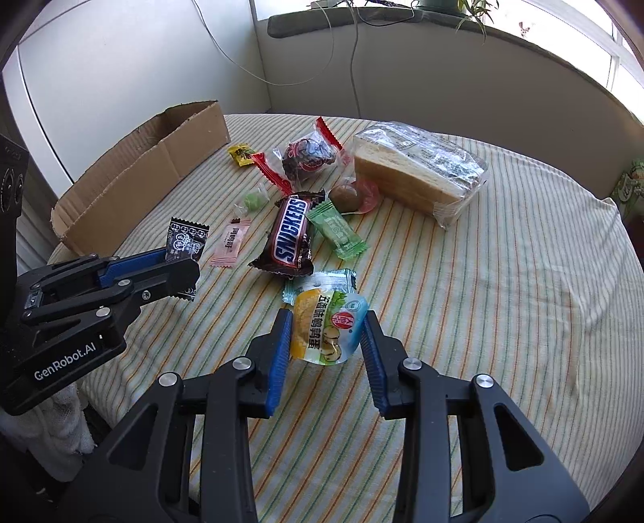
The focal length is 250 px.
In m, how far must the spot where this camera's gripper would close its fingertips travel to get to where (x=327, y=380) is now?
0.032

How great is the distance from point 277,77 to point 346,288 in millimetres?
735

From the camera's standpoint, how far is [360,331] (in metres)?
0.110

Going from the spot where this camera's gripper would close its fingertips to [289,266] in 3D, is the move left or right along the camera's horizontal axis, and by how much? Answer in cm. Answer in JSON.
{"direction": "left", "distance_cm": 2.3}

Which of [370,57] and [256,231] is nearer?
[256,231]

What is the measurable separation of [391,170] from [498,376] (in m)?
0.165

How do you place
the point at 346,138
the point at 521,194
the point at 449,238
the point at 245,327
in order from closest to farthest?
the point at 245,327
the point at 449,238
the point at 521,194
the point at 346,138

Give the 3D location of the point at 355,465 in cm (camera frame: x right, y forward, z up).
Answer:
(1.6, 9.1, -10.7)

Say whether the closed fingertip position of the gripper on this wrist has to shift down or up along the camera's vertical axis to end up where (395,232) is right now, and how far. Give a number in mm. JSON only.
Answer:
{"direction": "up", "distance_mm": 53}

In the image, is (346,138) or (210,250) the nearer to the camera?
(210,250)

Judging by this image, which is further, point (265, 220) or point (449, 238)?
point (265, 220)

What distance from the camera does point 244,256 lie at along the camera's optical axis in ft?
0.594

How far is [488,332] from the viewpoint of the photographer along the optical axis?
123 millimetres

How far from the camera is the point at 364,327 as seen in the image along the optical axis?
107 millimetres

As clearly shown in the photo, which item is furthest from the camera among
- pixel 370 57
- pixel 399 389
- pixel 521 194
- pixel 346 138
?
pixel 370 57

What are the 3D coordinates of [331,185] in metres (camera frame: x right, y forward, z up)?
(0.007, 0.221, 0.064)

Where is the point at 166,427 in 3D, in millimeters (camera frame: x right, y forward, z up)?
(-42, 44, -47)

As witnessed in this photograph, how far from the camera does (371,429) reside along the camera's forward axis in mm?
102

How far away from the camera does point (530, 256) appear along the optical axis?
0.494ft

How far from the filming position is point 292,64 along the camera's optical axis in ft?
1.822

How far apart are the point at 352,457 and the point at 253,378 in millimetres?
75

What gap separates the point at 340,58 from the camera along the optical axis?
494mm

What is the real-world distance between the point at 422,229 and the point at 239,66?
0.654m

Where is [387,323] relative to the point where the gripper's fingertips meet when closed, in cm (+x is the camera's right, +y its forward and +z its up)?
(3.7, 1.1, -0.4)

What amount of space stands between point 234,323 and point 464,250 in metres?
0.169

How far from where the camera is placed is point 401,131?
0.648ft

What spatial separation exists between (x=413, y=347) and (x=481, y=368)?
1.81 inches
